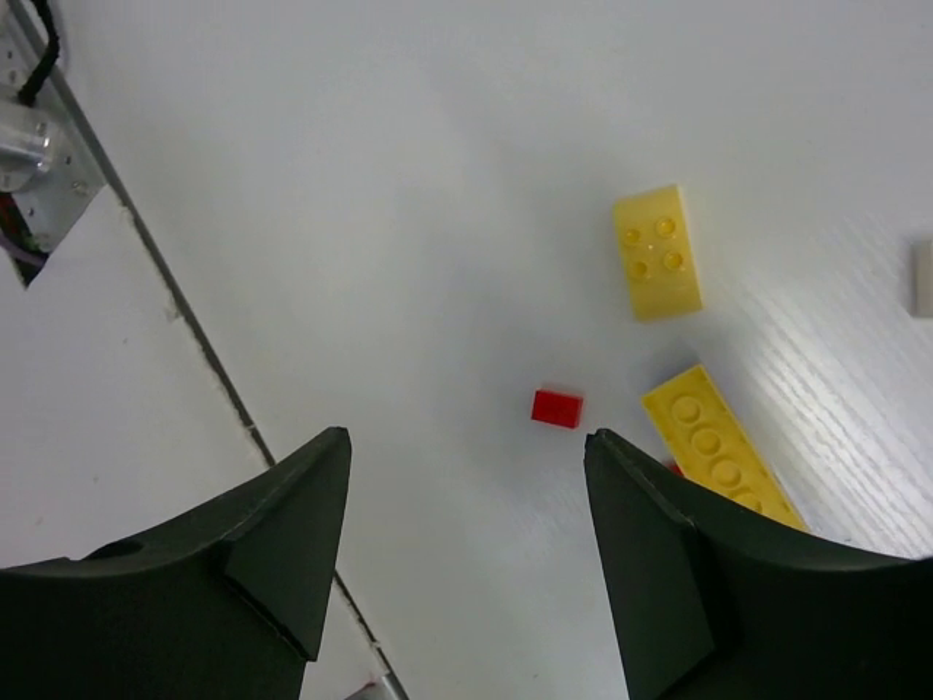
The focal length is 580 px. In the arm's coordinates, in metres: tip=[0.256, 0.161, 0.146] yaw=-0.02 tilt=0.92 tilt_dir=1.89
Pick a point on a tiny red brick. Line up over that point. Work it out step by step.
Tiny red brick: pixel (559, 409)
Going straight down, the gripper lands at: (595, 395)
Offset right in the image ≈ -0.017 m
Offset up in the image ≈ -0.006 m
Image right, in the arm's axes = (cos(yaw), sin(yaw)) = (cos(-0.02), sin(-0.02)) = (1.000, -0.020)
Image up, in the arm's axes = (-sin(yaw), cos(yaw)) = (0.020, 1.000)
Move = offset right × image right + offset up × image up = -0.017 × (1.000, -0.020) + (-0.006) × (0.020, 1.000) = (-0.017, -0.006) m
New position = tip + move = (0.256, 0.161) + (-0.017, -0.006) = (0.239, 0.155) m
Distance to move = √((-0.017)² + (-0.006)²) = 0.018 m
Lined up to begin with (within 0.02 m)? 0.018 < 0.02, so yes
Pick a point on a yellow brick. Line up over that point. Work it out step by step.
Yellow brick: pixel (659, 269)
Going straight down, the gripper lands at: (595, 395)
Offset right in the image ≈ 0.035 m
Offset up in the image ≈ 0.062 m
Image right, in the arm's axes = (cos(yaw), sin(yaw)) = (cos(-0.02), sin(-0.02)) = (1.000, -0.020)
Image up, in the arm's axes = (-sin(yaw), cos(yaw)) = (0.020, 1.000)
Move = offset right × image right + offset up × image up = 0.035 × (1.000, -0.020) + 0.062 × (0.020, 1.000) = (0.036, 0.061) m
New position = tip + move = (0.256, 0.161) + (0.036, 0.061) = (0.292, 0.222) m
Distance to move = √(0.036² + 0.061²) = 0.071 m
Lined up to begin with (within 0.02 m)? 0.071 ≥ 0.02, so no
